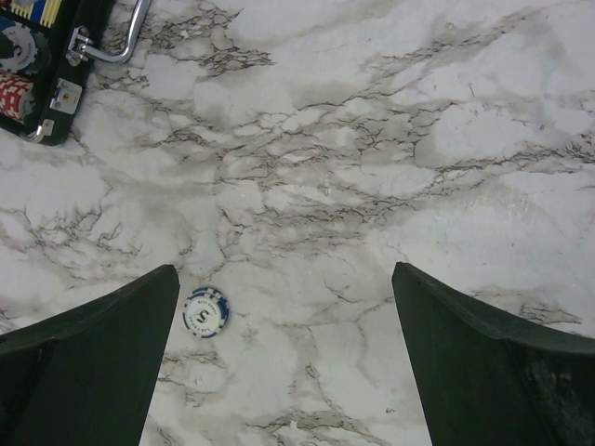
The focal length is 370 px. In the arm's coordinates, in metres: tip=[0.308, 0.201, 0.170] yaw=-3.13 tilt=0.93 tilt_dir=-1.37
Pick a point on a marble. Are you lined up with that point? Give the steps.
Marble: pixel (282, 149)
Going straight down, the gripper lands at: (339, 254)
Gap right in the image ≈ -0.047 m
Gap up in the image ≈ 0.089 m
Image right, in the arm's axes = (cos(yaw), sin(yaw)) = (cos(-3.13), sin(-3.13)) = (-1.000, -0.012)
Image up, in the arm's axes = (-sin(yaw), cos(yaw)) = (0.012, -1.000)
Move = gap right * image right + gap up * image up = -0.047 * (-1.000, -0.012) + 0.089 * (0.012, -1.000) = (0.048, -0.088) m
Goal = tip + move = (0.308, 0.201) + (0.048, -0.088) = (0.356, 0.113) m
Distance to move = sqrt(0.048^2 + (-0.088)^2) = 0.100 m
Lined up (within 0.02 m)? 0.100 >= 0.02, so no
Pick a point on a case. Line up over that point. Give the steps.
Case: pixel (69, 27)
Going straight down, the gripper lands at: (339, 254)
Gap right in the image ≈ -0.228 m
Gap up in the image ≈ 0.201 m
Image right, in the arm's axes = (cos(yaw), sin(yaw)) = (cos(-3.13), sin(-3.13)) = (-1.000, -0.012)
Image up, in the arm's axes = (-sin(yaw), cos(yaw)) = (0.012, -1.000)
Move = gap right * image right + gap up * image up = -0.228 * (-1.000, -0.012) + 0.201 * (0.012, -1.000) = (0.230, -0.198) m
Goal = tip + move = (0.308, 0.201) + (0.230, -0.198) = (0.538, 0.003) m
Distance to move = sqrt(0.230^2 + (-0.198)^2) = 0.303 m
Already lined up (within 0.02 m)? 0.303 >= 0.02, so no
